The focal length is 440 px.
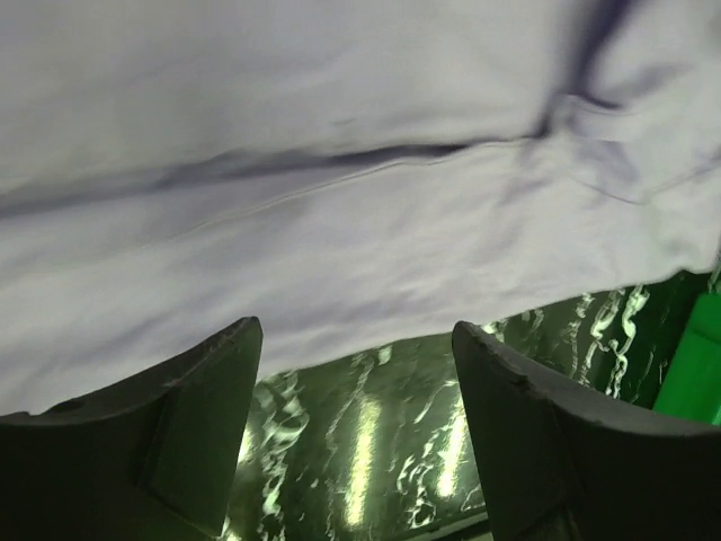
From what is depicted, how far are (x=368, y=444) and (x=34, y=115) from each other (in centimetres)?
26.7

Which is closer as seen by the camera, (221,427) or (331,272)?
(221,427)

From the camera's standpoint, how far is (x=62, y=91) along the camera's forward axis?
159 mm

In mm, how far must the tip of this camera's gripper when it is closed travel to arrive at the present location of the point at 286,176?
91

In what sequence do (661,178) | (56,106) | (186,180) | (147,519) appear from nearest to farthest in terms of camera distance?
(147,519) < (56,106) < (186,180) < (661,178)

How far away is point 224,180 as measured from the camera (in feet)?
0.64

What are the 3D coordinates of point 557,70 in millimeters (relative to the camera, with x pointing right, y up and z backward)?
(114, 119, -254)

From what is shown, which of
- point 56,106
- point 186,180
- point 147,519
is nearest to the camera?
point 147,519

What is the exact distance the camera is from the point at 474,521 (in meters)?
0.41

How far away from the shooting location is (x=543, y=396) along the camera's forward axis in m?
0.08

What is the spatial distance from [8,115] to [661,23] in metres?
0.30

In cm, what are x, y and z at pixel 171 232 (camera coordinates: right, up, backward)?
(-8.1, 1.8, -18.7)

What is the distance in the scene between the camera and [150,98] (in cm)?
17.0

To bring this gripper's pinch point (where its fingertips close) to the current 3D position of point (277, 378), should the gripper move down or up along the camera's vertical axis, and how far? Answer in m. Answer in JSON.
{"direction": "down", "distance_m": 0.042}

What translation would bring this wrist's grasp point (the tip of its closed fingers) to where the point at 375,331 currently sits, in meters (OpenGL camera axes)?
(0.010, -0.014, -0.106)

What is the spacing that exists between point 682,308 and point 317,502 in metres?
0.39

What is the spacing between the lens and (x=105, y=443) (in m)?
0.06

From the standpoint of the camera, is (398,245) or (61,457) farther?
(398,245)

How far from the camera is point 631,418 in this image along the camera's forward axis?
0.07m

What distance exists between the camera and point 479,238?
0.28 m

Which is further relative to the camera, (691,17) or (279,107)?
(691,17)

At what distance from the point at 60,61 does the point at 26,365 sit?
0.412 feet

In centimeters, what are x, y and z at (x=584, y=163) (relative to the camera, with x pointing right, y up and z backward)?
(14.0, 7.0, -27.6)

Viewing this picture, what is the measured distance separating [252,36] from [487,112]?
0.427ft

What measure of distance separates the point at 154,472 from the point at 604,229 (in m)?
0.32

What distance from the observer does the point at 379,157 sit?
223 millimetres

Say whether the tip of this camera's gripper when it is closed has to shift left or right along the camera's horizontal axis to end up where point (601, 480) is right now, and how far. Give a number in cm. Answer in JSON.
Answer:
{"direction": "right", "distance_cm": 3.4}
